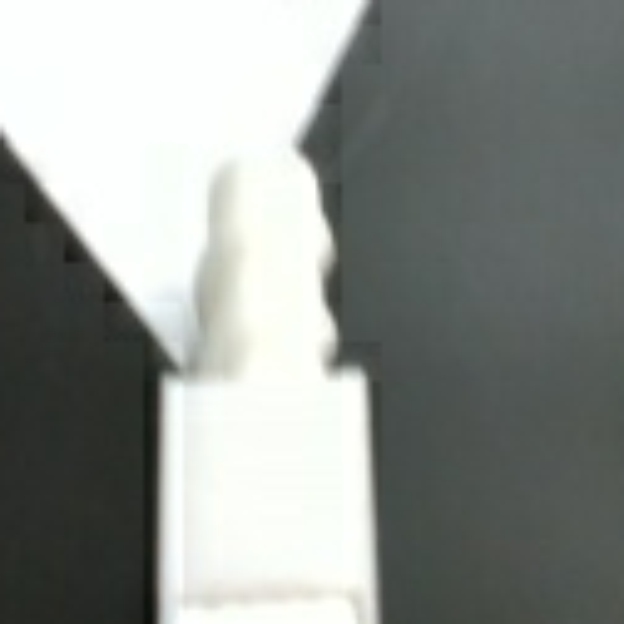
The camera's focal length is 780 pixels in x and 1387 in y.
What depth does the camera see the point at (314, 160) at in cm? 15.8
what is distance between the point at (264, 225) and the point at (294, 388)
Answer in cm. 1.8
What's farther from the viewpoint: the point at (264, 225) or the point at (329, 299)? point at (329, 299)
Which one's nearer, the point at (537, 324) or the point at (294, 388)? point at (294, 388)
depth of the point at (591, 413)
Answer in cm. 14.7
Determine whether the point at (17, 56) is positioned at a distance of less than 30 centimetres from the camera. Yes
